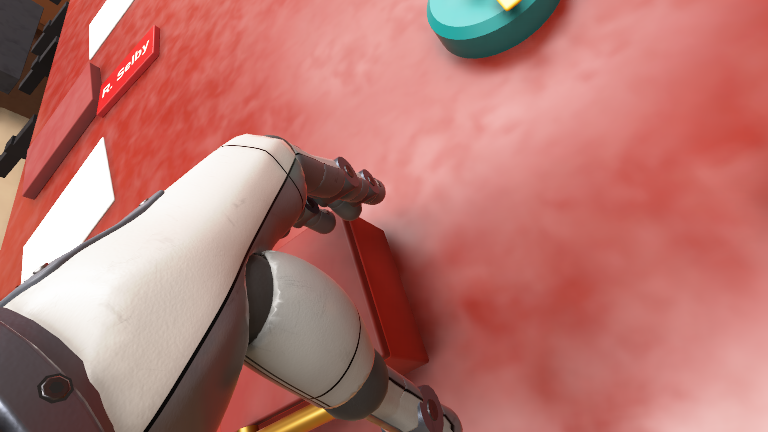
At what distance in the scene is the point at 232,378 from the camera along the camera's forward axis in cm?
8.4

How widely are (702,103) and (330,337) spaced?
0.23m

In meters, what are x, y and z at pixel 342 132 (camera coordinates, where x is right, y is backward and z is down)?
(-0.037, -0.371, -0.075)

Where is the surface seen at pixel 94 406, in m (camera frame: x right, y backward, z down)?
(-0.042, -0.060, 0.028)

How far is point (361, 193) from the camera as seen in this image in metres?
0.20

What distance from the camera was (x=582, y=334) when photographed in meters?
0.21

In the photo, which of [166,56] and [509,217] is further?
[166,56]

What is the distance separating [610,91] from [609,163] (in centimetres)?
4.7

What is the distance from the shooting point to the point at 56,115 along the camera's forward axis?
901 millimetres

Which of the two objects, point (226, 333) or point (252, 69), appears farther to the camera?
point (252, 69)

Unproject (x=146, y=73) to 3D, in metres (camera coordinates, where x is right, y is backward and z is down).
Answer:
(-0.418, -0.727, -0.251)

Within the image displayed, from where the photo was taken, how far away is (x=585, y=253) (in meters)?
0.22

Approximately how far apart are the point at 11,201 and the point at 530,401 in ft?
15.01

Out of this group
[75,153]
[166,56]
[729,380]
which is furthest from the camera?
[75,153]

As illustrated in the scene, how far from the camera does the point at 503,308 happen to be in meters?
0.24

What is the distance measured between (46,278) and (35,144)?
3.680 ft

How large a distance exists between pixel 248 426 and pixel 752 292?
0.851 feet

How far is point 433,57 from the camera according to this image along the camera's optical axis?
338 mm

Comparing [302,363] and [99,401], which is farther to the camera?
[302,363]

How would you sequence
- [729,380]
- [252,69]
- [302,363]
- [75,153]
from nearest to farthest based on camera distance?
[302,363] < [729,380] < [252,69] < [75,153]

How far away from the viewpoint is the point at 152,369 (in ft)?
0.22

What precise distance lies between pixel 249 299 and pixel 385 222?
0.22 metres

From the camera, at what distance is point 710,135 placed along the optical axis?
20.8 cm
